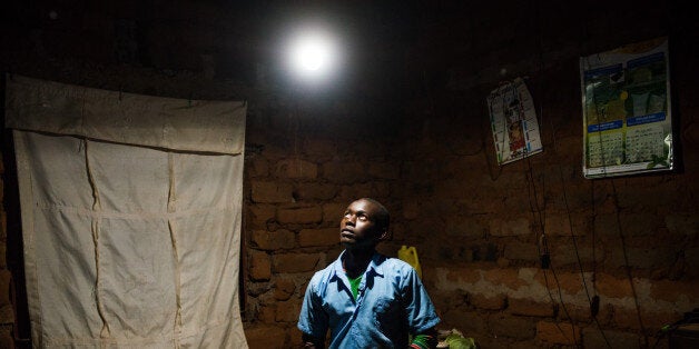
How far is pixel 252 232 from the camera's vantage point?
364cm

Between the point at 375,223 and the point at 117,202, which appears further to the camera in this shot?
the point at 117,202

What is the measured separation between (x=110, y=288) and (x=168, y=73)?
1511 millimetres

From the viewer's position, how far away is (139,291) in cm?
303

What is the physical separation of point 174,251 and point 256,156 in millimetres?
963

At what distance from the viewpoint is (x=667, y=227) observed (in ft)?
9.24

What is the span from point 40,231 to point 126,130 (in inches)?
31.0

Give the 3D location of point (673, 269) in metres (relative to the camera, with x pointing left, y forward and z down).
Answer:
(-1.90, 2.77, 0.56)

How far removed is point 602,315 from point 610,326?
0.25 ft

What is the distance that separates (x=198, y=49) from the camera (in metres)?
3.54

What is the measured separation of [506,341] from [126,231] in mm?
2836

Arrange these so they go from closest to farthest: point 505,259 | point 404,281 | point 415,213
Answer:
point 404,281
point 505,259
point 415,213

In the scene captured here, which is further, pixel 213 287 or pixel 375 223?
pixel 213 287

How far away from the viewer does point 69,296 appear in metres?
2.79

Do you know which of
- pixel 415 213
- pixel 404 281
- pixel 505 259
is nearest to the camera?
pixel 404 281

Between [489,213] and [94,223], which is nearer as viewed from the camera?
[94,223]

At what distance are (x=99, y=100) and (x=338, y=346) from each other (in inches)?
84.7

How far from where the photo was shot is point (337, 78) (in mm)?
4223

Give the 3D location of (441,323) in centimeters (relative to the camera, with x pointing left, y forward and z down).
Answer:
(-79, 405, 128)

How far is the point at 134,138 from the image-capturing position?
10.2 ft

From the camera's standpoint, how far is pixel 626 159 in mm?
2926

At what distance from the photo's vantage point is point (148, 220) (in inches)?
123

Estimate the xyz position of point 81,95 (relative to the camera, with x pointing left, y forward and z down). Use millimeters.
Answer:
(1685, 2973, -501)
